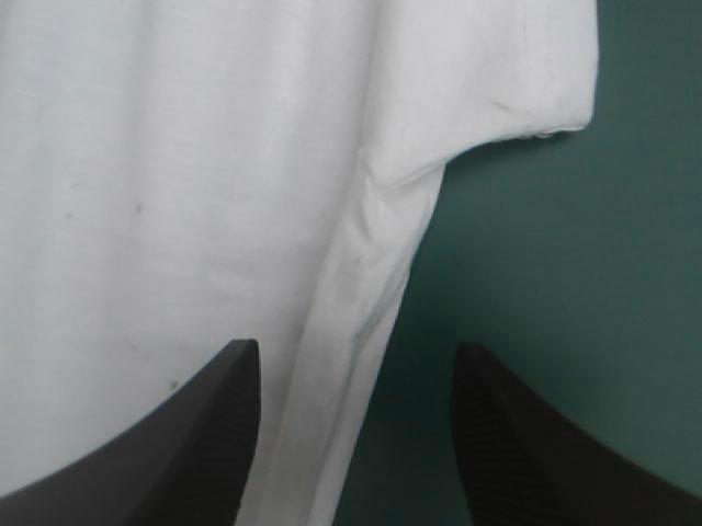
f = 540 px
> From this vantage point, how far off is the surface at (x=22, y=202)?
1: 80.8 cm 2: 38.6 cm 3: 18.4 cm 4: 169.2 cm
3
> From this vantage point, how far off is the surface at (x=65, y=372)?
1: 17.8 cm 2: 8.3 cm
1
> From this vantage point, how far off is the T-shirt at (x=163, y=163)?
1: 26.4 cm 2: 18.2 cm
2
> From this vantage point, how far off is the surface at (x=533, y=208)?
1: 7.9 cm 2: 11.4 cm 3: 16.5 cm
3
